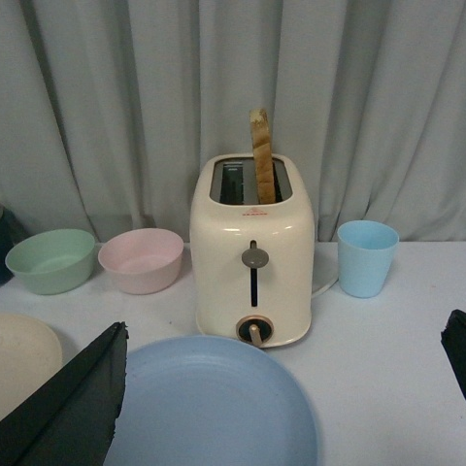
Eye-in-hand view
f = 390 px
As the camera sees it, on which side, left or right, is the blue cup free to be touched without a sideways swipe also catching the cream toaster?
right
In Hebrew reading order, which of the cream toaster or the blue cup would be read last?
the cream toaster
